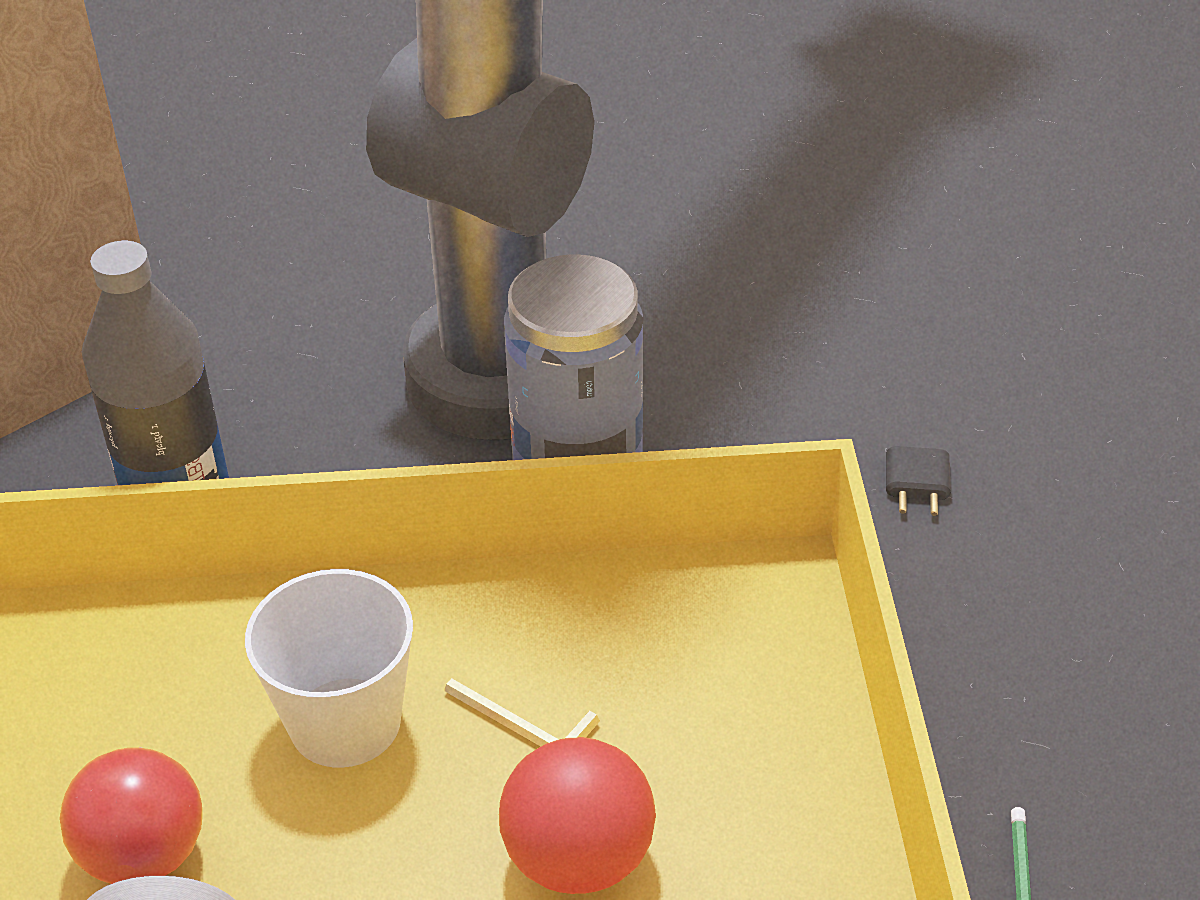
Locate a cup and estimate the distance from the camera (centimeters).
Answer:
(330, 654), 101.0 centimeters

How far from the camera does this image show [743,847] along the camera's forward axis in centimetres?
94.3

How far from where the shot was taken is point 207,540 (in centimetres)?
106.3

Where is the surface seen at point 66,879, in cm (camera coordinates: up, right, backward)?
(-22.0, -27.3, -93.4)

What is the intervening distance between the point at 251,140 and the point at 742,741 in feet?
2.226

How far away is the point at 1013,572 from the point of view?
1.082 m

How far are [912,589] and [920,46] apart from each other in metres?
0.601

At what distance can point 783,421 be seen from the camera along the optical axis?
1.179 m

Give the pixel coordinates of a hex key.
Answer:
(514,719)

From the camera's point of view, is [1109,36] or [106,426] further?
[1109,36]

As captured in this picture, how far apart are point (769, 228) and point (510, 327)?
0.341 m

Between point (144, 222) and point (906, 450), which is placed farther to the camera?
point (144, 222)

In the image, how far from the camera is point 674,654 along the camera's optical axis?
40.78 inches

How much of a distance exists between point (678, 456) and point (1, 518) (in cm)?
38.7

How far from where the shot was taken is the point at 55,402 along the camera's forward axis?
46.94 inches

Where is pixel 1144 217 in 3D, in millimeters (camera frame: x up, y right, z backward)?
(169, 397, -1330)

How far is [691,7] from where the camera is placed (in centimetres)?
155.2

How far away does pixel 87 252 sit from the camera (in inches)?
45.11

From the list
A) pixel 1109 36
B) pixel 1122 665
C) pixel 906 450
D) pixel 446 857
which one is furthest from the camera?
pixel 1109 36
